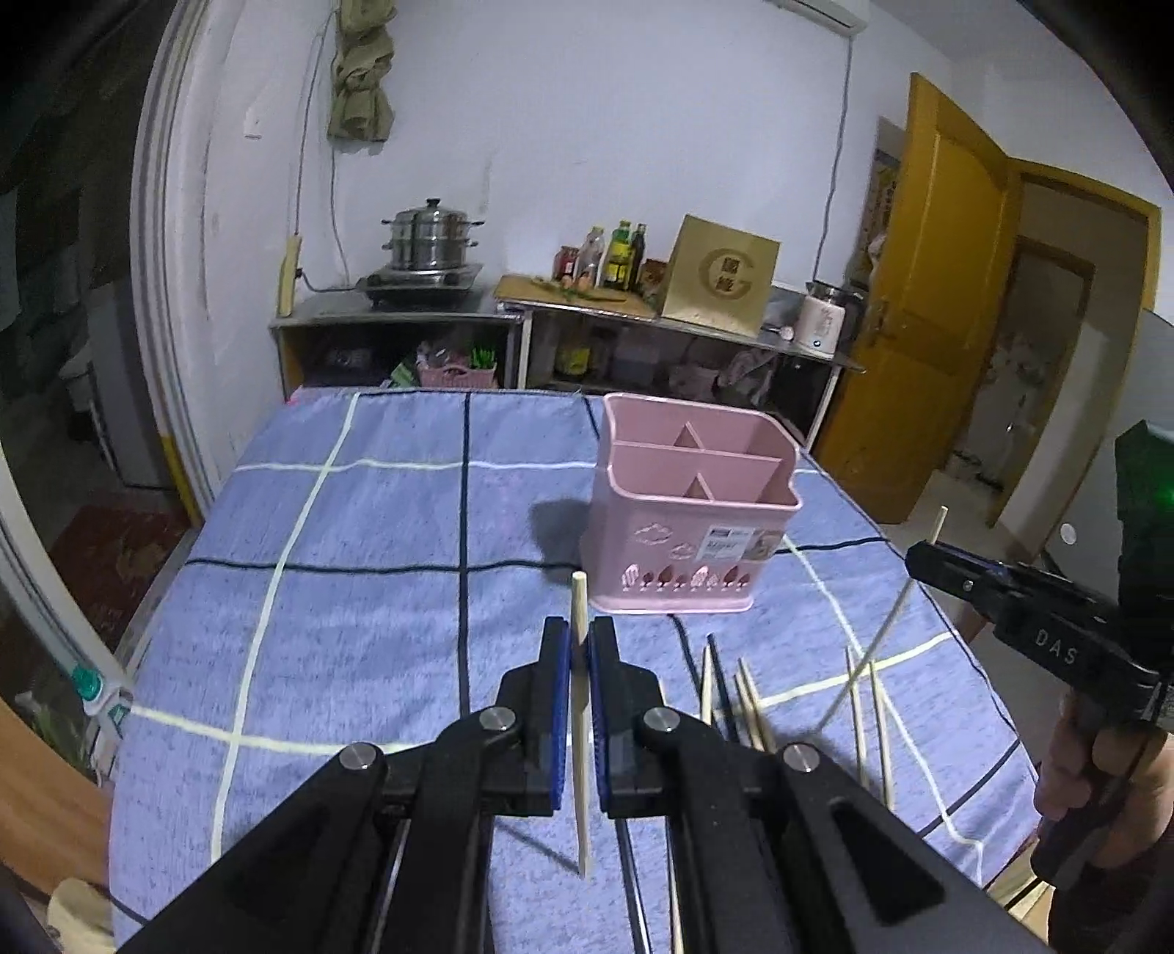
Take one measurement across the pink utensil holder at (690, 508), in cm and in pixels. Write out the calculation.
True span ≈ 17.1 cm
Opposite edges: (679, 613), (707, 405)
Apparent span = √((707 - 679)² + (613 - 405)²) = 210 px
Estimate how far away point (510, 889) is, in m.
0.17
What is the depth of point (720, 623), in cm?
34.6
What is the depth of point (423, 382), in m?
1.19
